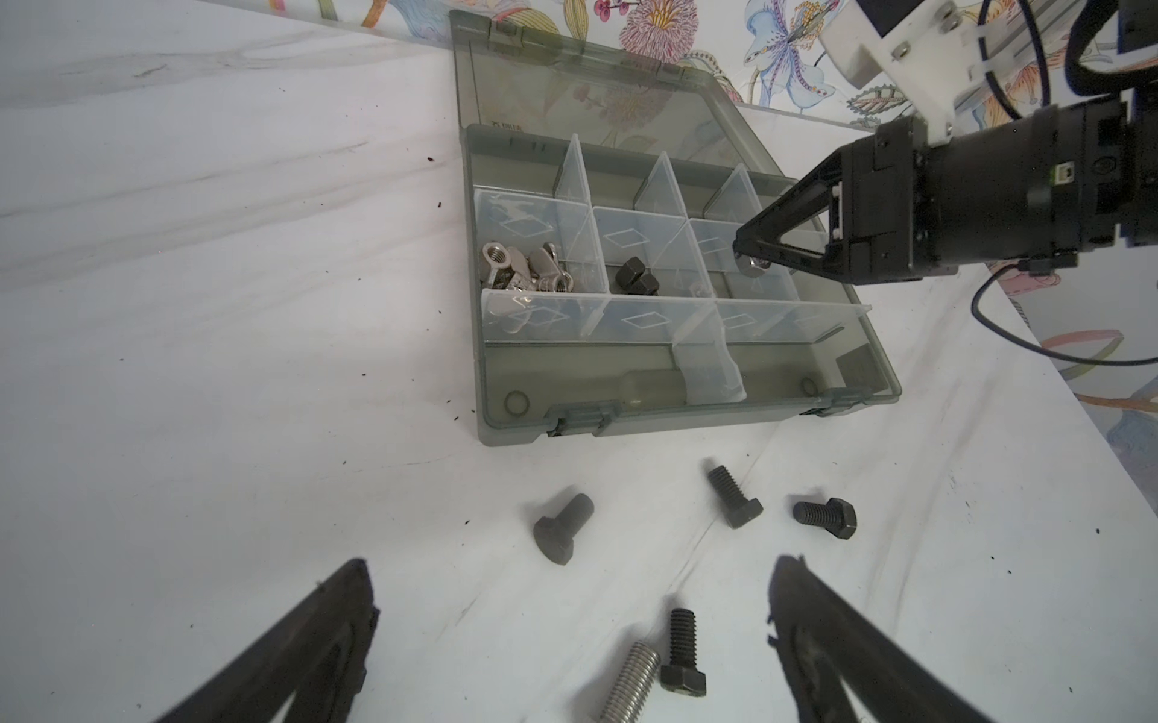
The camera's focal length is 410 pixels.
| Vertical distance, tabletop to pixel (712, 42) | 2.9 centimeters |
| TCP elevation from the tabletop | 13.5 centimeters |
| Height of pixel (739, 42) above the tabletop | 3.5 centimeters |
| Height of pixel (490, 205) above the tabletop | 5.0 centimeters |
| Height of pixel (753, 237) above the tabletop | 7.8 centimeters |
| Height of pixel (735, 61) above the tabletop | 1.7 centimeters |
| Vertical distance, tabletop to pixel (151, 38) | 0.0 centimeters |
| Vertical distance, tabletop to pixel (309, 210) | 0.0 centimeters |
